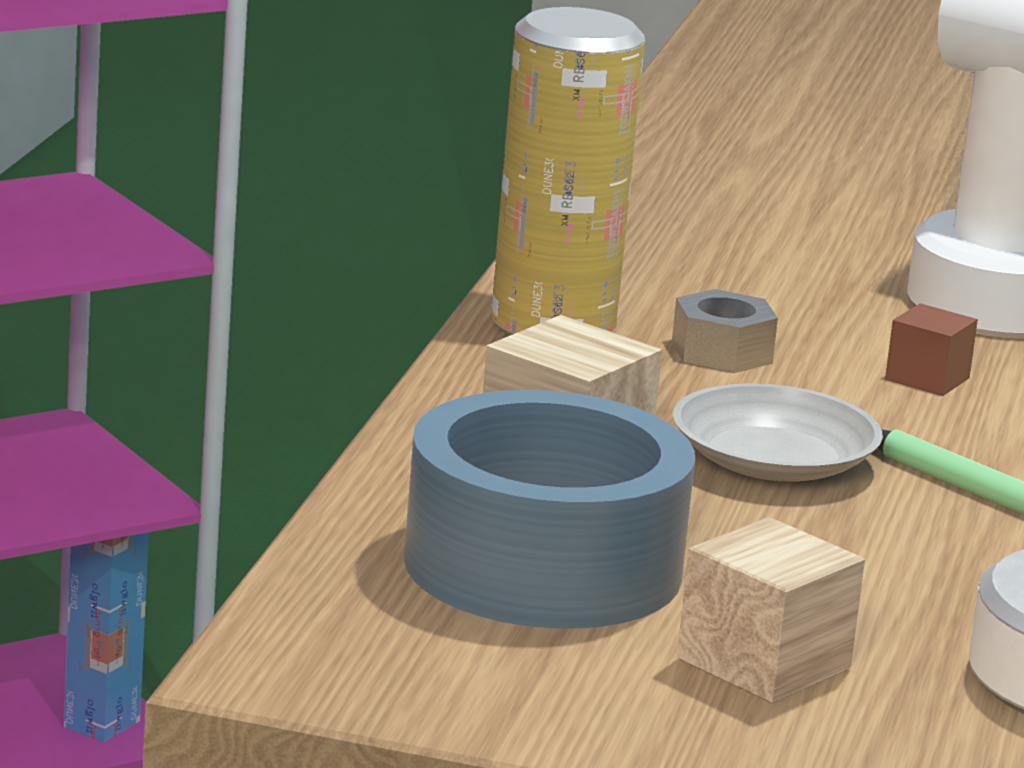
<question>Looking at this photo, what's the depth of the cube at (931, 349)?</question>
<answer>1.44 m</answer>
<question>Give me the range from the camera to the nut at (724, 330).</question>
<answer>1.45 m</answer>
<question>If I'm looking through this camera, how far away is the can at (567, 168)?</question>
<answer>1.43 m</answer>
<question>Q: distance between the cube at (931, 349) and the surface at (303, 562)?</question>
<answer>0.32 m</answer>
<question>Has the block at (770, 609) got more than 0.5 m of space between it and the camera? True or false?</question>
<answer>True</answer>
